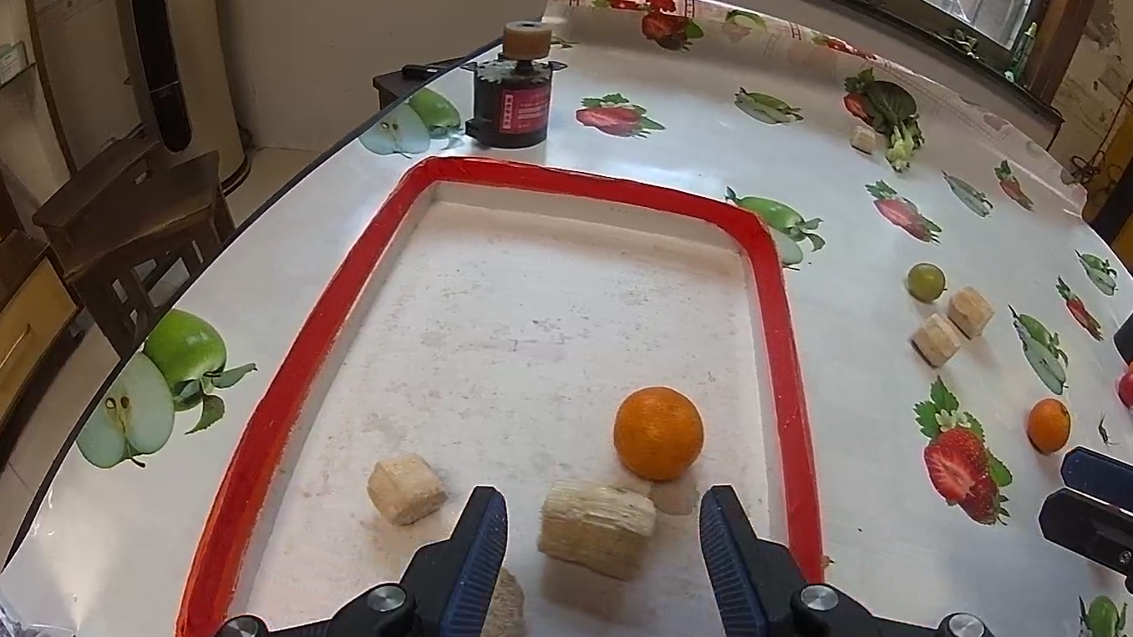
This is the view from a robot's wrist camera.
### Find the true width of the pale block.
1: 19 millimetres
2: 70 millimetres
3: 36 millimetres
3

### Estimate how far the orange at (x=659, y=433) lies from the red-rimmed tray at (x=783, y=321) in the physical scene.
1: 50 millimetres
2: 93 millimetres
2

